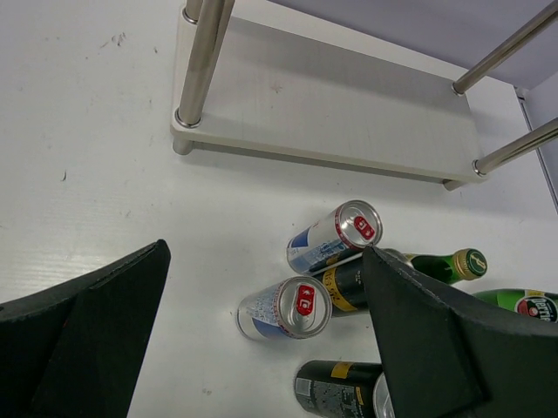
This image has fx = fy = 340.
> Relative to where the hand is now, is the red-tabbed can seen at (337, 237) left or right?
Right.
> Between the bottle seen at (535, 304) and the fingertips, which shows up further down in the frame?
The bottle seen at (535, 304).
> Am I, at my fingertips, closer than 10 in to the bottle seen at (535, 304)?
No.
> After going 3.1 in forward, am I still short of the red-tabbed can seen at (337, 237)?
Yes.
